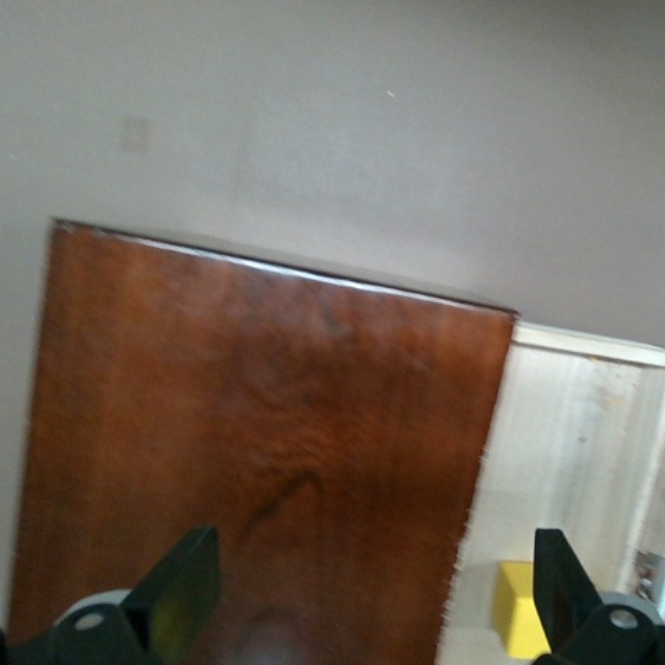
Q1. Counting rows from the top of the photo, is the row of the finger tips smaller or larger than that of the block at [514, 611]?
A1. The row number is smaller for the finger tips.

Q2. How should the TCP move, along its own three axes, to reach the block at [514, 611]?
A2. The fingertips will meet the block at [514, 611] after a gripper-frame move of 0.084 metres to the right, 0.153 metres down and 0.207 metres forward.

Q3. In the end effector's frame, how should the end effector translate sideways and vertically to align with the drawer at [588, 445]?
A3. The alignment correction needed for the drawer at [588, 445] in gripper coordinates is 0.148 metres to the right and 0.044 metres down.

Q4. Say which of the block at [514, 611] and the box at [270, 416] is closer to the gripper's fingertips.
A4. Of the block at [514, 611] and the box at [270, 416], the manipulator's fingertips sit nearer to the box.

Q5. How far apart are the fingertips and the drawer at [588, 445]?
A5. Measured at the fingertips, my distance to the drawer at [588, 445] is 0.295 metres.

